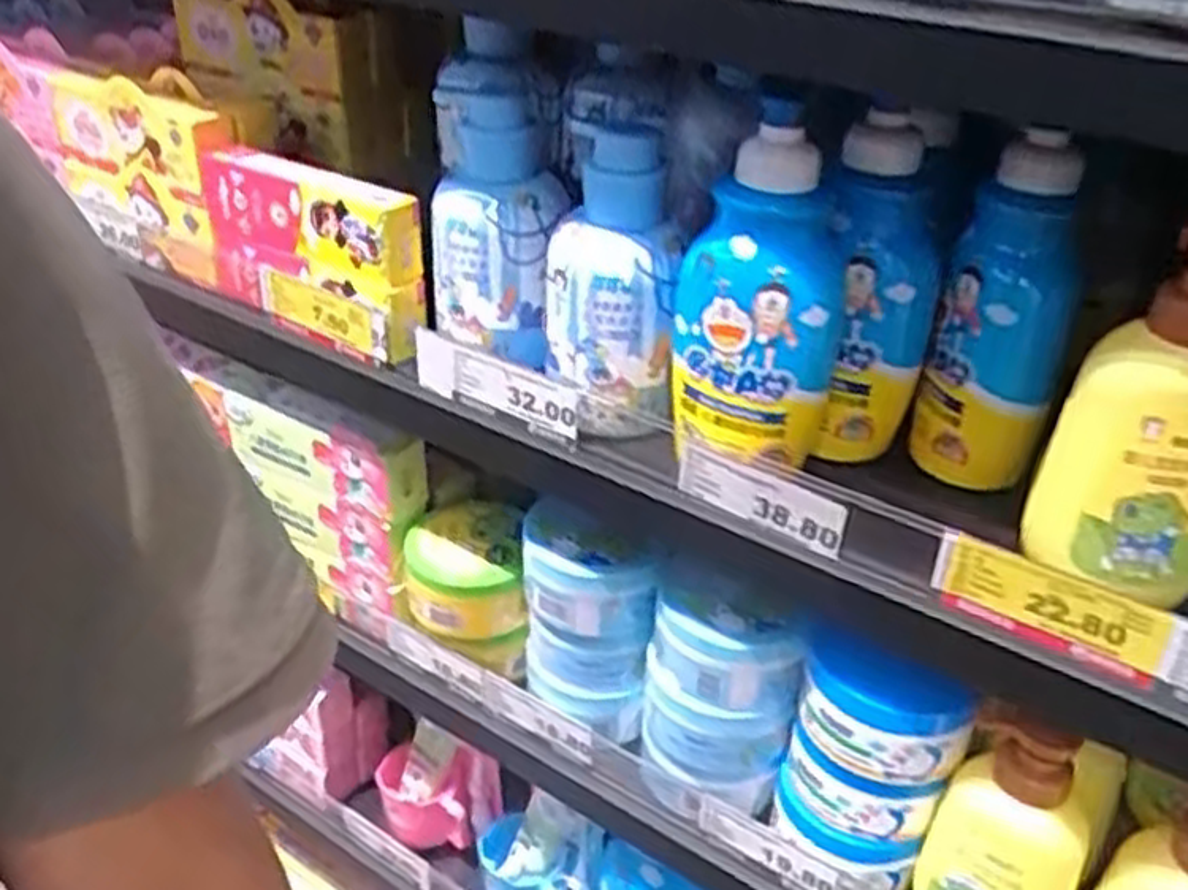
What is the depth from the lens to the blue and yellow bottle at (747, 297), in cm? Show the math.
Edges: (780, 84), (742, 458)
Actual size across the line of sight: about 17.8 cm
Apparent size = sqrt((780 - 742)^2 + (458 - 84)^2) = 376 px
Focal length: about 1070 px
Distance = focal length * actual size / apparent size = 1070 * 17.8 / 376 = 50.7 cm
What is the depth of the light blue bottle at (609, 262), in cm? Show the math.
Edges: (617, 122), (602, 436)
Actual size across the line of sight: about 16.4 cm
Apparent size = sqrt((617 - 602)^2 + (436 - 122)^2) = 314 px
Distance = focal length * actual size / apparent size = 1070 * 16.4 / 314 = 55.9 cm
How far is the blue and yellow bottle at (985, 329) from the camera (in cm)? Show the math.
Edges: (1055, 128), (962, 488)
Actual size across the line of sight: about 18.0 cm
Apparent size = sqrt((1055 - 962)^2 + (488 - 128)^2) = 372 px
Distance = focal length * actual size / apparent size = 1070 * 18.0 / 372 = 51.8 cm
